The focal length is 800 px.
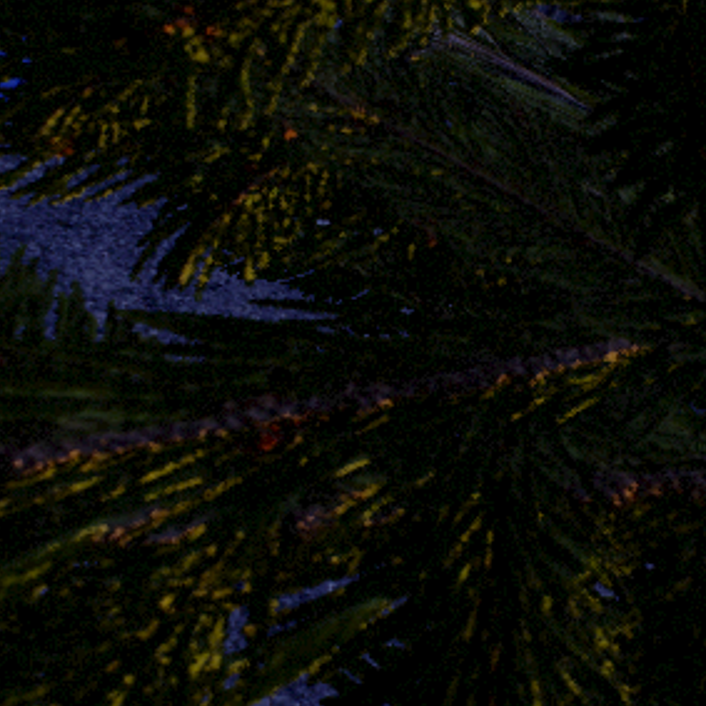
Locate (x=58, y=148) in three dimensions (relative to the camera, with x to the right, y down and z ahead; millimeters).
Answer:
(-205, -146, 636)

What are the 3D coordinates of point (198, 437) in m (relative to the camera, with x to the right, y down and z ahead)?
(-0.09, 0.05, 0.51)

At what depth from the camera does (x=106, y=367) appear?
53 centimetres

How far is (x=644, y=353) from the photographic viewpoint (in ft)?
2.07

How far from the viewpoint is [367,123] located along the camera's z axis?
73 cm

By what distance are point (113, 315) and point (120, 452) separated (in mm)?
102

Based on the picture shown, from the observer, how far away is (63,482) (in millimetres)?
478

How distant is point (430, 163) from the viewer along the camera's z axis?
720mm

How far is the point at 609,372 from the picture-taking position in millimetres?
608

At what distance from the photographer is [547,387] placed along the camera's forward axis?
59 centimetres

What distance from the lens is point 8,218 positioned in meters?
4.04

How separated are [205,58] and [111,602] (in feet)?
0.93

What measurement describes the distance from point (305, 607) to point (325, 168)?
0.37 meters

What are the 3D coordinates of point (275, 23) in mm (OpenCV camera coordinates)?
(-38, -181, 463)

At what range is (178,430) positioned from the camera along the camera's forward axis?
1.67 feet
